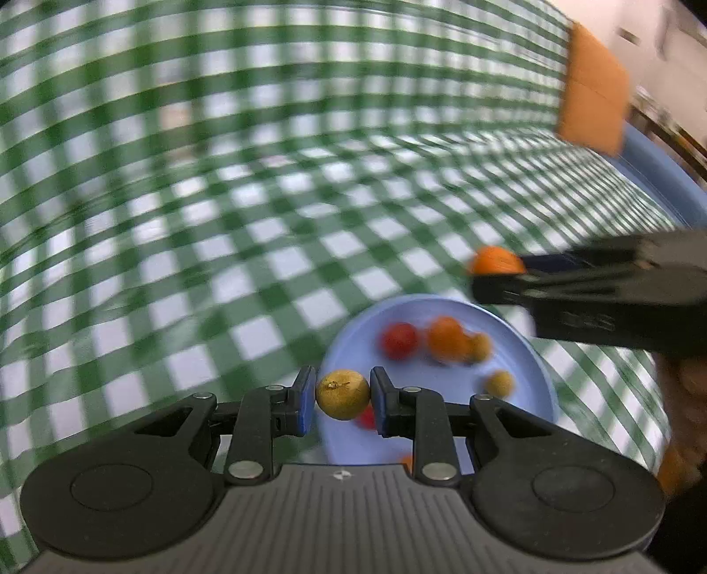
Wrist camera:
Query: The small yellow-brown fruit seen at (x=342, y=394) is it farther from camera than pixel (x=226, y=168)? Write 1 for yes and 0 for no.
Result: 0
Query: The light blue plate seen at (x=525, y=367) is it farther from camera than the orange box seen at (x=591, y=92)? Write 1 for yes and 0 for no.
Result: 0
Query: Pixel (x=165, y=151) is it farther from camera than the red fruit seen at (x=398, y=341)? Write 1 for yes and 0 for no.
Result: 1
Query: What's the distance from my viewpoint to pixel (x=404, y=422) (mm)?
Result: 97 mm
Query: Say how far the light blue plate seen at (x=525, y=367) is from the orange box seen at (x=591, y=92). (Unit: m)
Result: 1.051 m
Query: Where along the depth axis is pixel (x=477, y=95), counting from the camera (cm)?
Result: 55.7 cm
